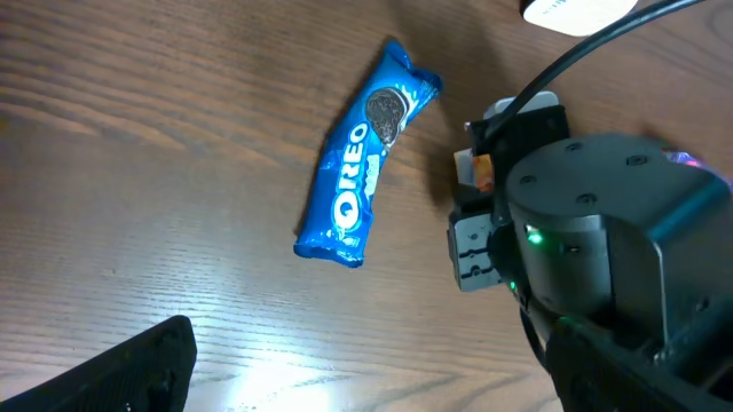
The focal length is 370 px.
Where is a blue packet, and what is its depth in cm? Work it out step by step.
Position in the image: (401, 89)
Edges: (318, 258), (409, 59)
Size in pixels = √((409 - 318)² + (258 - 59)²) = 219 px
Physical size ≈ 18.6 cm
Distance = focal length × physical size / size in pixels = 370 × 18.6 / 219 = 31.4 cm
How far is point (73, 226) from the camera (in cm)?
27.4
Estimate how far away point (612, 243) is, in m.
0.129
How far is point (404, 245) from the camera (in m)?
0.350
